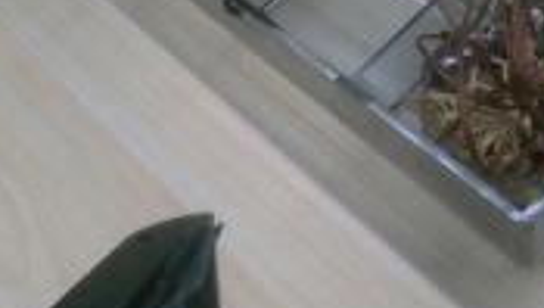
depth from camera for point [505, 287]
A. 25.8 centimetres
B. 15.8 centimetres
B.
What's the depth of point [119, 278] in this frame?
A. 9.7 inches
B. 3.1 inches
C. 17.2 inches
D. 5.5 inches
B.
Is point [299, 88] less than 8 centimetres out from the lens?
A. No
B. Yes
A.
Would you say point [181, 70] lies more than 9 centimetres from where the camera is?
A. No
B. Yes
B.
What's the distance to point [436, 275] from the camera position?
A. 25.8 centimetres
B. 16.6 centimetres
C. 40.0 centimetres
B.
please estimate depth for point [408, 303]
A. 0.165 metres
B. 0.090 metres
A.
